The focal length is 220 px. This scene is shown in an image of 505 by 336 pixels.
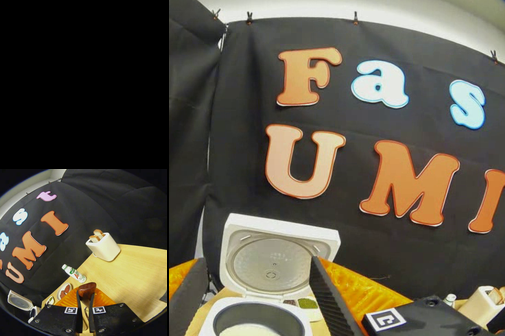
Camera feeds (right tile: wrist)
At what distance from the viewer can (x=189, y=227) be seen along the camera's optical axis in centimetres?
83.1

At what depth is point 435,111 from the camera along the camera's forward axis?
2.730 ft

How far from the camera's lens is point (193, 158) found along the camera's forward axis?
81.3 centimetres

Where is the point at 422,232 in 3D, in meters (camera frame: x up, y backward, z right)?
(-0.284, -0.836, 0.375)

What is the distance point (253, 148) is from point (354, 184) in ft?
1.585

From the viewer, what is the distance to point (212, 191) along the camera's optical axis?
92.6cm

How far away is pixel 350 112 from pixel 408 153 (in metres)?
0.288

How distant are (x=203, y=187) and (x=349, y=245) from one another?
29.12 inches

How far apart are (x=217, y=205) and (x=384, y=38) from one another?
1.221 metres

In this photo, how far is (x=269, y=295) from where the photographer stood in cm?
44.1

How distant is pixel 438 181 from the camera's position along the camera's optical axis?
2.719ft

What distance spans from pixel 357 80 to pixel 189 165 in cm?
83.9

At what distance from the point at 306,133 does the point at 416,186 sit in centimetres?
50.5

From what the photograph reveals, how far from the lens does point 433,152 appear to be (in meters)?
0.833

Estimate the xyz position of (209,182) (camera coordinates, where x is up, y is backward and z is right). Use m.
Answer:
(-0.082, -0.919, -0.608)

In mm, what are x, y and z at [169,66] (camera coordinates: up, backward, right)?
(459, -559, -580)

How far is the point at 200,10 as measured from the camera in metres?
0.610

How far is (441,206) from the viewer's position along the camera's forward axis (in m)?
0.829

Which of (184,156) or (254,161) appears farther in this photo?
(254,161)

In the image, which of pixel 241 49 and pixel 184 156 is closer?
pixel 184 156
